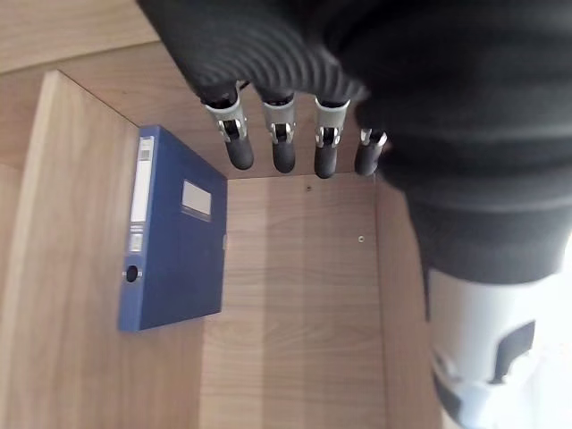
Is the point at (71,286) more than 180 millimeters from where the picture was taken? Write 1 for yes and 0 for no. 1
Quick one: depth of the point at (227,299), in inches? roughly 19.1 inches
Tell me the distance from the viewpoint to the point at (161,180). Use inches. roughly 12.8 inches
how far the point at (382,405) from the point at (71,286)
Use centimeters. roughly 41.7 centimeters
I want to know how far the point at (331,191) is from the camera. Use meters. roughly 0.495 meters
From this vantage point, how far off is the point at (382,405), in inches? roughly 16.0 inches
